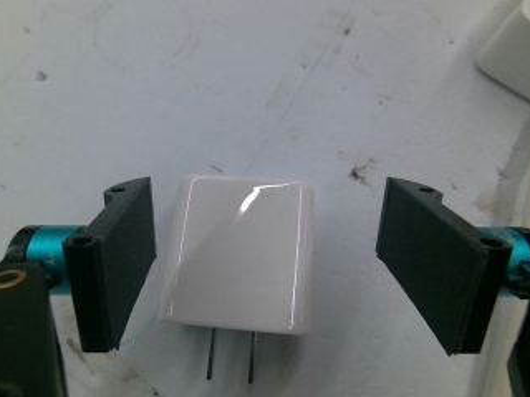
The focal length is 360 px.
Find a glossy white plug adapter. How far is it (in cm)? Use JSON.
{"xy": [240, 252], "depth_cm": 11.2}
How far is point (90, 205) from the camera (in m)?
0.15
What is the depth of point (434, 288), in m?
0.08
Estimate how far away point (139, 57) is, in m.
0.18
